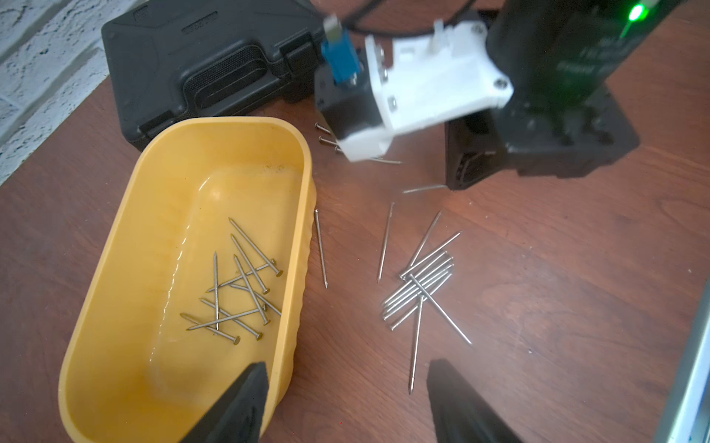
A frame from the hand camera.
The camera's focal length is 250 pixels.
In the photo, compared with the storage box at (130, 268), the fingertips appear lower.
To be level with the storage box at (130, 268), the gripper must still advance 11.1 cm.
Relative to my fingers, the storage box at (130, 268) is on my left.
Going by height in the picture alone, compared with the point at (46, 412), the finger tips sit higher.
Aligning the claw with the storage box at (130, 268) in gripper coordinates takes 18.6 cm to the left and 3.6 cm down.
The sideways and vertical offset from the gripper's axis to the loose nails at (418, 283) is 6.2 cm to the right and 5.5 cm down.
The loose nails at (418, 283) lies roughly 14.3 cm from the fingertips.
